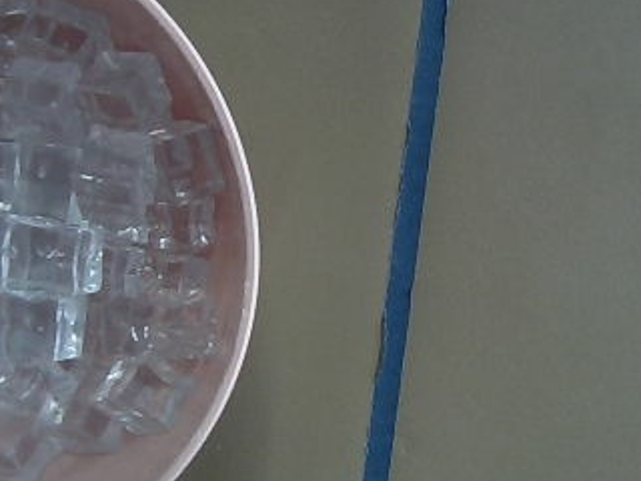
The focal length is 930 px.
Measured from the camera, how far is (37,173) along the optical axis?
0.308m

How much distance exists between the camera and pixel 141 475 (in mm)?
292

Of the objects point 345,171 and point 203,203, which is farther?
point 345,171

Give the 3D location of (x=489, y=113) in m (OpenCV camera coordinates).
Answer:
(0.065, -0.049, 0.352)

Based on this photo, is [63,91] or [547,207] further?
[547,207]

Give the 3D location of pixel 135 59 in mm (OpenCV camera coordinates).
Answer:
(-61, -60, 311)

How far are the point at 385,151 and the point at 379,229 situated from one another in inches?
1.19

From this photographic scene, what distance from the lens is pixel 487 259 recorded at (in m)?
0.356

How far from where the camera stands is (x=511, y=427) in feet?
1.180

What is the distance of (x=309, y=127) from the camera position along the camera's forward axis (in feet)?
1.172

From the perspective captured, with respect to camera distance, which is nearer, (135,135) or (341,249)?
(135,135)

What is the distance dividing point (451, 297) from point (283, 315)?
0.066 meters

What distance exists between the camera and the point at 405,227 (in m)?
0.357

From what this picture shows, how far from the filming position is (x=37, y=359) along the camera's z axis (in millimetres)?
316

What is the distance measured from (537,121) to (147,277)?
0.515 feet

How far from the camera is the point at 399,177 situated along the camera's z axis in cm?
35.6

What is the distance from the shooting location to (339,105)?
0.356 meters

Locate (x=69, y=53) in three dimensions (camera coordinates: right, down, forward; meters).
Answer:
(-0.083, -0.062, 0.314)

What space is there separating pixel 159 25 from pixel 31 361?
4.89 inches

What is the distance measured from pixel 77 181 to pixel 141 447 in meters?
0.089

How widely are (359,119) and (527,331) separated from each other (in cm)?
10.5
